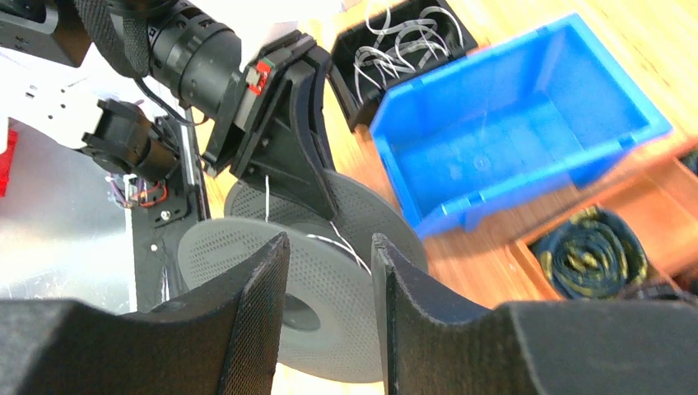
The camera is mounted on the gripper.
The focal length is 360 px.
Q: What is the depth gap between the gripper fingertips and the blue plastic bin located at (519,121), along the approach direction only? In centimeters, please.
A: Counting only the direction the gripper points, the blue plastic bin located at (519,121) is ahead of the jaw tips by 28.1 centimeters.
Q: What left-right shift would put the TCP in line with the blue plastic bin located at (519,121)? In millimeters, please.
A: The side offset from the fingertips to the blue plastic bin located at (519,121) works out to 226 millimeters to the right.
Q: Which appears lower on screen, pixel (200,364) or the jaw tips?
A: In the picture, pixel (200,364) appears lower than the jaw tips.
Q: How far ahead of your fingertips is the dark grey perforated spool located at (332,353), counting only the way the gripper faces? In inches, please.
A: The forward distance from the fingertips along the tool axis to the dark grey perforated spool located at (332,353) is 0.3 inches.
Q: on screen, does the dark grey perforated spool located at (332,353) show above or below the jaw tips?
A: In the image, the dark grey perforated spool located at (332,353) is below the jaw tips.
